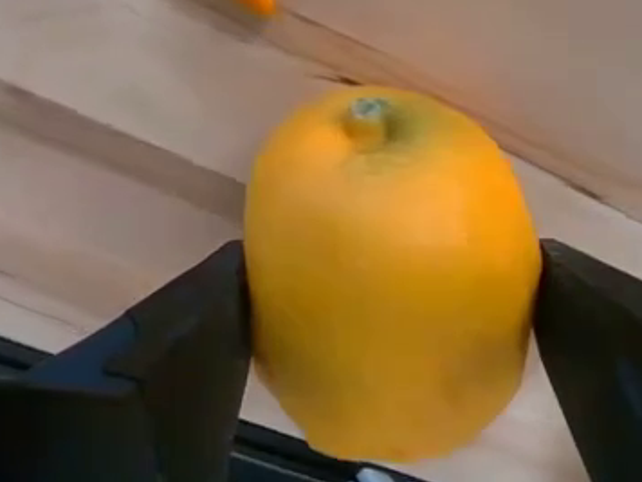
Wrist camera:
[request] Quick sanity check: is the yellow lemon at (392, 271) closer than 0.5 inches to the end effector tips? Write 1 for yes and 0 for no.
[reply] 0
